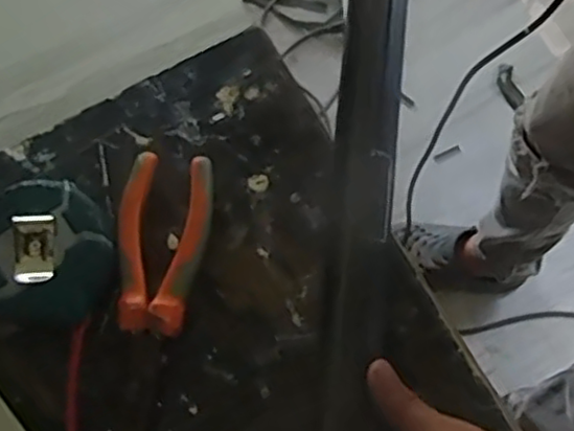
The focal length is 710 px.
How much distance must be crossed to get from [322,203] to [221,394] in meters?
0.127

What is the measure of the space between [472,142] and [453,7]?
10.45 inches

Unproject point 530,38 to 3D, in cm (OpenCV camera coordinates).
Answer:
(45.4, -33.1, 132.0)

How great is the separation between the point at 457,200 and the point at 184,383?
0.973m

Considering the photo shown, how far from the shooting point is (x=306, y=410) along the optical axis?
1.311 ft

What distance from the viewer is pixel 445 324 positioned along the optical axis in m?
0.413

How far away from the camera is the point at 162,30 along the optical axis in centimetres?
136.8

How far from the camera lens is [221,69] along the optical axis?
0.460 metres

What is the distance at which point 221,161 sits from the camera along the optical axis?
44.1 cm

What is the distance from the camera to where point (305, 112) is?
44.5 cm

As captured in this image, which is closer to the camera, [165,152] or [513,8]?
[165,152]

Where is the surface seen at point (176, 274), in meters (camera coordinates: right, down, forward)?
(-0.063, 0.034, 0.404)

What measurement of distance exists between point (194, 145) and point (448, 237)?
2.485ft

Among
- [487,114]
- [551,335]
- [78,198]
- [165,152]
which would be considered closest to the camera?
[78,198]

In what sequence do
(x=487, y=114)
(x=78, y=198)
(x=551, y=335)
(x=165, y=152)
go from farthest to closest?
(x=487, y=114)
(x=551, y=335)
(x=165, y=152)
(x=78, y=198)

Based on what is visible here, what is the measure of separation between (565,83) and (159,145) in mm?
407

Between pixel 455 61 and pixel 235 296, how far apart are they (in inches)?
40.17

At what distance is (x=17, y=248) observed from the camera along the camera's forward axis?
1.267 ft

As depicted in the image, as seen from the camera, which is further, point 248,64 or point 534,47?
point 534,47

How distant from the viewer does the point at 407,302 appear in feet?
1.363

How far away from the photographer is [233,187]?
0.436 meters

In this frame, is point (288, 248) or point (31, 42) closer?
point (288, 248)

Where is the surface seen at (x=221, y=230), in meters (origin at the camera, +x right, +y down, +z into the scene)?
(-0.040, 0.009, 0.431)
